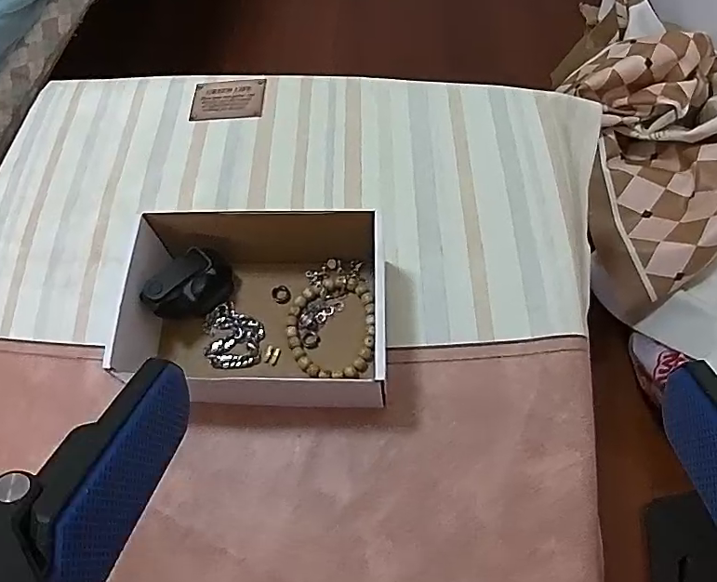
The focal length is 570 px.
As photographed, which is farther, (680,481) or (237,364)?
(680,481)

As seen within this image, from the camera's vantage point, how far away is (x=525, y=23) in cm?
120.0

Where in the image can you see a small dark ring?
(281, 292)

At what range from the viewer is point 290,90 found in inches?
20.92

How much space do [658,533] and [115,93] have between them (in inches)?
35.55

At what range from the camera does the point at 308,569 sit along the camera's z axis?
35.3 cm

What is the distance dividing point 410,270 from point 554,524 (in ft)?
0.717

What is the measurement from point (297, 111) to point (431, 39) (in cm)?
80.4

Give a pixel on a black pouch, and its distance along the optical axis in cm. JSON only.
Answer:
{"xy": [183, 283], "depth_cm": 39.1}

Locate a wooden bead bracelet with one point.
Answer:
(337, 366)

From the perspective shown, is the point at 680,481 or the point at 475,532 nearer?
the point at 475,532

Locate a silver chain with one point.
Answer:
(234,337)

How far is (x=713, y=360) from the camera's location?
628 millimetres

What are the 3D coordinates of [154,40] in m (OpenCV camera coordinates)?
(-0.513, -0.587, 1.243)

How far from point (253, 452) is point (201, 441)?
3.9 cm

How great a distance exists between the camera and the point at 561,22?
1.201 metres

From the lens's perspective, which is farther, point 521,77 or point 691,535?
point 521,77

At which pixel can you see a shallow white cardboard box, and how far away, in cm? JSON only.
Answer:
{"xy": [132, 276], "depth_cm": 38.3}

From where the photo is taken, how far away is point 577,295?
1.389 feet

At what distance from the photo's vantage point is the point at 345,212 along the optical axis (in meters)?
0.386

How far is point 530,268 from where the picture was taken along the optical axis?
17.15 inches

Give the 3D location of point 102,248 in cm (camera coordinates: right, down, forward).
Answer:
(-22.5, -3.0, 46.9)
